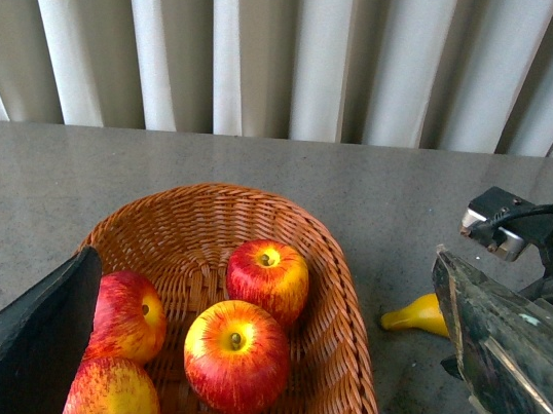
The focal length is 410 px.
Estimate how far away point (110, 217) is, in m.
0.396
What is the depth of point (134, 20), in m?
0.603
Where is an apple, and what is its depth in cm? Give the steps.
Pixel: (236, 349)
Edge pixels: (184, 358), (289, 358)
Span in pixels = 289 - 184 = 105 px
Real span: about 7.0 cm
Distance from the camera = focal length * real span / span in pixels = 410 * 7.0 / 105 = 27.3 cm
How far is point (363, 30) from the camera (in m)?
0.602
